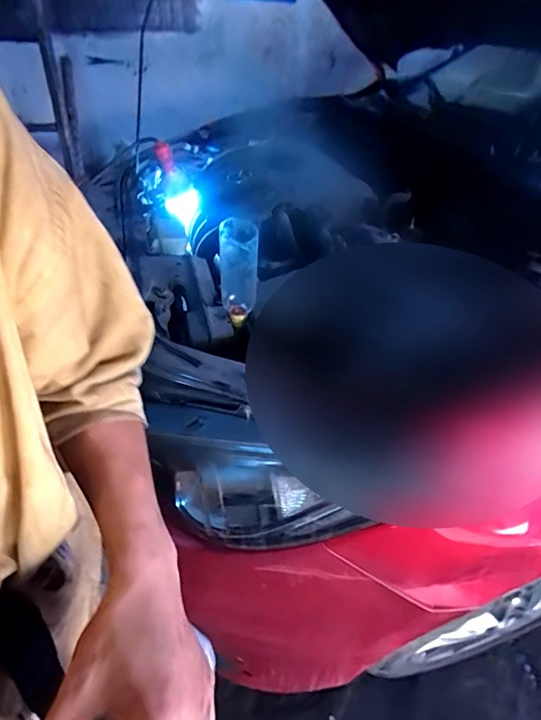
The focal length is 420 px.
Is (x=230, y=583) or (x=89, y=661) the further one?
(x=230, y=583)

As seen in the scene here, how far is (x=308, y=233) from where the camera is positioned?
0.958m

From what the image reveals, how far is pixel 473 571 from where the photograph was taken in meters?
0.536

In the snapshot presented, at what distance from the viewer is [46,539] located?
288mm

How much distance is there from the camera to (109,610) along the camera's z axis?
0.263 metres

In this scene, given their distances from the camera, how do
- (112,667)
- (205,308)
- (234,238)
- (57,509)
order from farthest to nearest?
(205,308) > (234,238) > (57,509) > (112,667)

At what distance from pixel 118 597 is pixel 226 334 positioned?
57.5 cm

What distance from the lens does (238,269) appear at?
0.723 metres

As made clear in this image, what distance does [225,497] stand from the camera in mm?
540

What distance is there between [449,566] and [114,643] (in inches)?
17.39

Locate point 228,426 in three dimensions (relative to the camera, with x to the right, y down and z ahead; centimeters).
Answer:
(-6.1, 9.8, 62.1)

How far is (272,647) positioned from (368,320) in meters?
0.612

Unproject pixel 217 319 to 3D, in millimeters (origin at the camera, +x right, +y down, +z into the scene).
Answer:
(-100, -76, 794)

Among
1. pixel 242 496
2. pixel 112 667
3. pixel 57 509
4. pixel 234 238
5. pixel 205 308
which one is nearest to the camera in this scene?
pixel 112 667

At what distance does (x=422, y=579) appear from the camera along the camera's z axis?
1.759ft

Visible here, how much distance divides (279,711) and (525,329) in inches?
43.15

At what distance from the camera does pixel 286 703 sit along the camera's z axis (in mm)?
1088

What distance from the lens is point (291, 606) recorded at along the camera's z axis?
0.578 m

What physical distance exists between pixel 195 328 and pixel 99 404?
19.27 inches

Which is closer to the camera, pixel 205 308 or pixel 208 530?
pixel 208 530

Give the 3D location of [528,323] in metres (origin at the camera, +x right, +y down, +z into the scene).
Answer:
(0.444, -0.063, 0.728)

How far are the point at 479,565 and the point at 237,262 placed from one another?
1.845ft

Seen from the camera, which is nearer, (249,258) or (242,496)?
(242,496)
